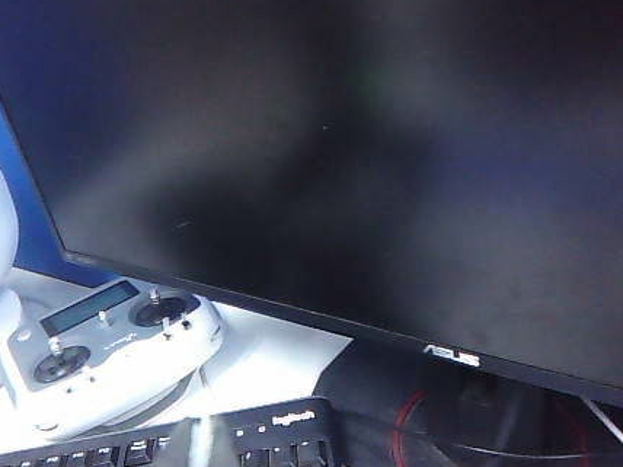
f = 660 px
left or right for the big dark monitor seen at (361,76)
Answer: right
Need the left-right offset of the keyboard seen at (284,442) wrt the fingertips. (Unit: centimeters) A rough figure will do. Number only. Count right as positive.
Answer: +2
What is the projected distance from the fingertips to the keyboard seen at (284,442) along the approach direction? (Unit: centimeters) A rough figure will do. Number only.
Answer: 22
tell me up or down in the wrist image to point at the keyboard seen at (284,442)
Answer: down
What's the remaining forward stroke to the big dark monitor seen at (361,76)? (Unit: centimeters) A rough figure will do. Number only.
Answer: 20
